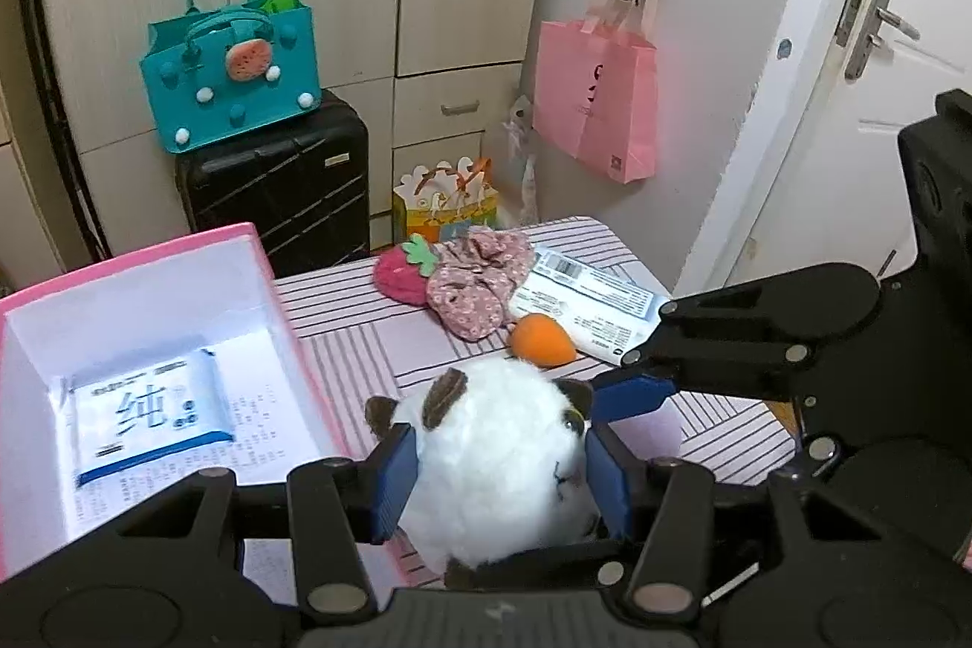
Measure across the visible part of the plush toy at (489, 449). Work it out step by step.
Real size ≈ 6.1 cm
Edges: (473, 360), (509, 556)
Apparent size = sqrt((509 - 473)^2 + (556 - 360)^2) = 199 px
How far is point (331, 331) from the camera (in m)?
0.443
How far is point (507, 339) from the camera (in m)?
0.462
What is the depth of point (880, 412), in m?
0.121
